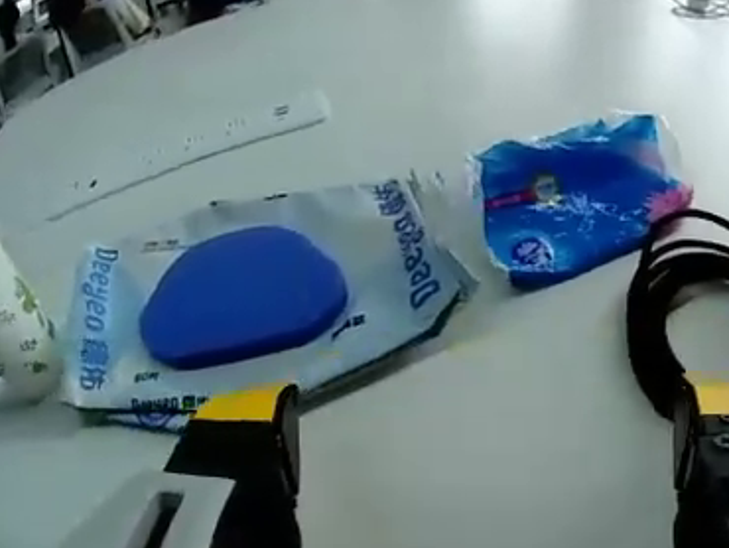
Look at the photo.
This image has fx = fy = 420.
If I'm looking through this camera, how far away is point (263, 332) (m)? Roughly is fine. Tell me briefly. The camera sees point (263, 332) at a depth of 0.18 metres.
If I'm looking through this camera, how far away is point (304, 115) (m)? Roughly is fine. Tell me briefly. The camera sees point (304, 115) at a depth of 0.34 metres.
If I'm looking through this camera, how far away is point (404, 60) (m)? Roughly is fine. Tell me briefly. The camera sees point (404, 60) at a depth of 0.39 metres.
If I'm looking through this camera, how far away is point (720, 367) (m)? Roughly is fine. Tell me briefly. The camera sees point (720, 367) at a depth of 0.13 metres.
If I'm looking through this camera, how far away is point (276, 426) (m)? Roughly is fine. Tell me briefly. The camera sees point (276, 426) at a depth of 0.10 metres.
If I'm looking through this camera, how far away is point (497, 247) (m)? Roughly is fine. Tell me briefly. The camera sees point (497, 247) at a depth of 0.19 metres.
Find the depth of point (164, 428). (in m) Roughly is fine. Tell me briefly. The distance between the lens and point (164, 428) is 0.17 metres.
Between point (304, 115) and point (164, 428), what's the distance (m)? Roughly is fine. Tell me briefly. The vector from point (304, 115) to point (164, 428) has a length of 0.27 metres.
